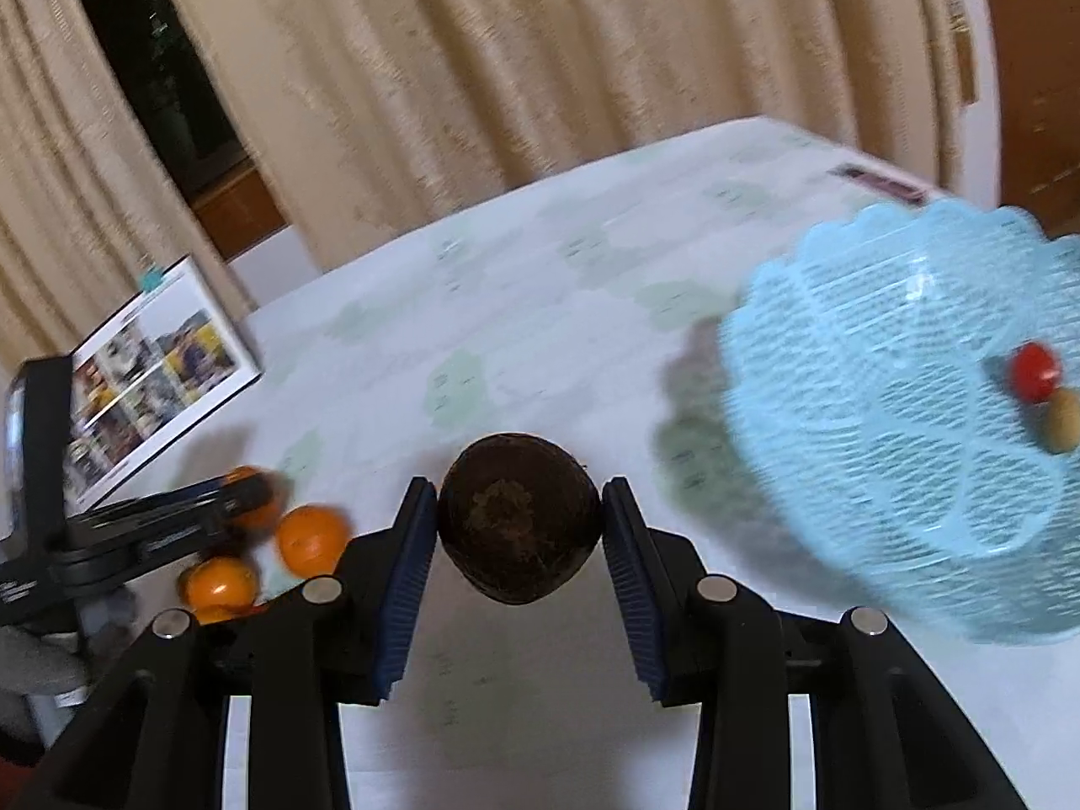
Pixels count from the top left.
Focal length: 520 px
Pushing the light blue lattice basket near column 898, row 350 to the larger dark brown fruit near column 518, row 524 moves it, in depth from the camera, closer
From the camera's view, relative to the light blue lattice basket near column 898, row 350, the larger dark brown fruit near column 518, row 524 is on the left.
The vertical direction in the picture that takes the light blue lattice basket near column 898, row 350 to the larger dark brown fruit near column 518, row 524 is down.
